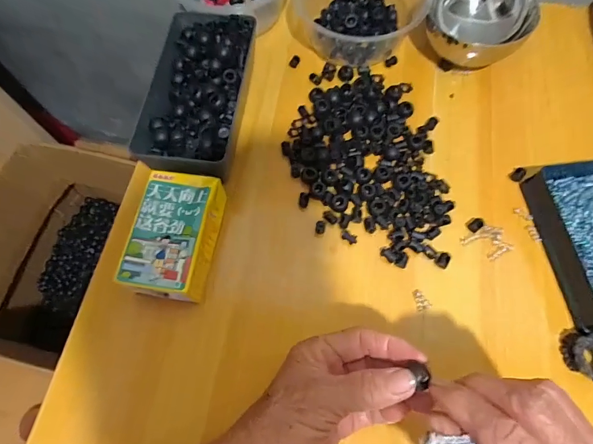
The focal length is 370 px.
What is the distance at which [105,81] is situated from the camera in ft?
2.80

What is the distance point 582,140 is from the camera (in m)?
0.39

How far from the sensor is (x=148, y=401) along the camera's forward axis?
0.29 metres

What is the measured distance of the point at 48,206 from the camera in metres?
0.77

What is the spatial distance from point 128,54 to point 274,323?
0.79m

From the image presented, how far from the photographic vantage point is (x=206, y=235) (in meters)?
0.32

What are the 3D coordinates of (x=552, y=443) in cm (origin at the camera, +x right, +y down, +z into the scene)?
(11.9, 10.3, 17.2)

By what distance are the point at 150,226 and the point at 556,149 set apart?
40.4cm

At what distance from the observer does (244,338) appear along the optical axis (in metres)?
0.31

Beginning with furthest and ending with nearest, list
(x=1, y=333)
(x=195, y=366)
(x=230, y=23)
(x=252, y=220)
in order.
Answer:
(x=1, y=333)
(x=230, y=23)
(x=252, y=220)
(x=195, y=366)

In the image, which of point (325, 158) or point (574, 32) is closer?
point (325, 158)

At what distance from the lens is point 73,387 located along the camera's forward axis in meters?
0.29

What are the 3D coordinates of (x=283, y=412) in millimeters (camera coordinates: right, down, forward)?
(-8, 113, 216)

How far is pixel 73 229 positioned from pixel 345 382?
0.83 m

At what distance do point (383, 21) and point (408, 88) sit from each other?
93 millimetres

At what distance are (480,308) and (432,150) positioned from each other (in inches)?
6.31

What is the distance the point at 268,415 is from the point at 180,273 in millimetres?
128

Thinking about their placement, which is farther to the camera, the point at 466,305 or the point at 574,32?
the point at 574,32

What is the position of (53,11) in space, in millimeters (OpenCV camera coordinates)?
(-461, -400, 692)

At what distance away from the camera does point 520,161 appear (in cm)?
38.0

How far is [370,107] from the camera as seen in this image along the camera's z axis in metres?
0.39

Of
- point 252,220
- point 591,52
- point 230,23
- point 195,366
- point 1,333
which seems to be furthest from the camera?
point 1,333

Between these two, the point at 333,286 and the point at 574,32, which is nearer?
the point at 333,286
